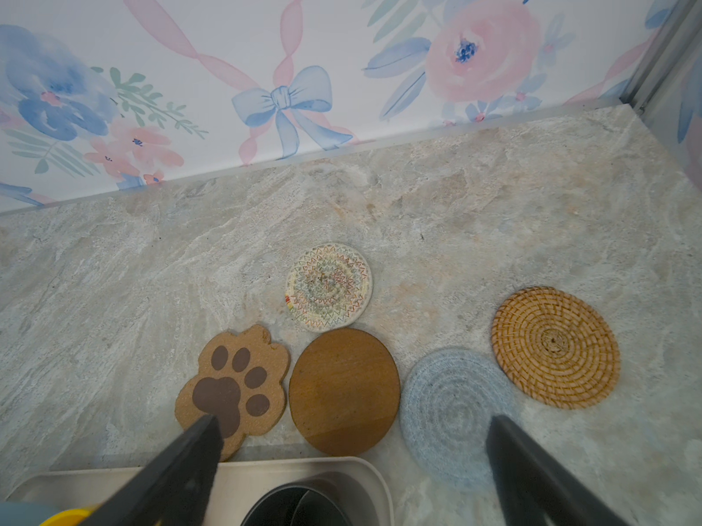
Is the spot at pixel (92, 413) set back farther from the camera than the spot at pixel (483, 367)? Yep
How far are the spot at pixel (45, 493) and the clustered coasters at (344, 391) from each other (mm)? 313 millimetres
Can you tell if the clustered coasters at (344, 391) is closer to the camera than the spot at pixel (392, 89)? Yep
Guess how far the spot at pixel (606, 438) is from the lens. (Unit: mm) 243 millimetres
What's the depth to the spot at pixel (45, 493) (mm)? 294 millimetres
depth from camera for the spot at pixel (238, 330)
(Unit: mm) 345 millimetres
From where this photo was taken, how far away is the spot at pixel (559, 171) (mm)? 369 millimetres
